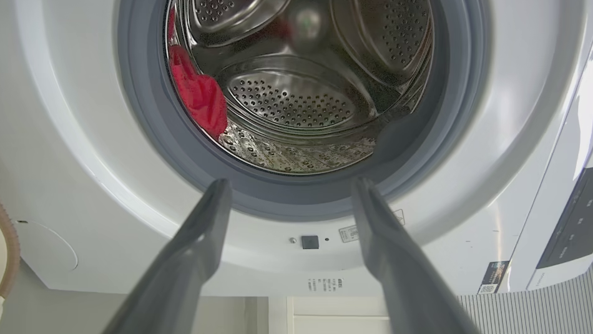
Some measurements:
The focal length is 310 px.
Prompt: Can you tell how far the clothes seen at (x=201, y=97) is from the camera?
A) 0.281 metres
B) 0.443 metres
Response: B

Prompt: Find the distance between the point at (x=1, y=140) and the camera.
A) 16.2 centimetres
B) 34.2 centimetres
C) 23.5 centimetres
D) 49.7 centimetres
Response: B

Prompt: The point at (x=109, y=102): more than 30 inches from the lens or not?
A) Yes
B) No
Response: B

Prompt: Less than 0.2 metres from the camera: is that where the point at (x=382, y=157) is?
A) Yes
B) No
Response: B

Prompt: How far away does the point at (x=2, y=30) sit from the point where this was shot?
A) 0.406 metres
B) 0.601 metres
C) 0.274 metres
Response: C

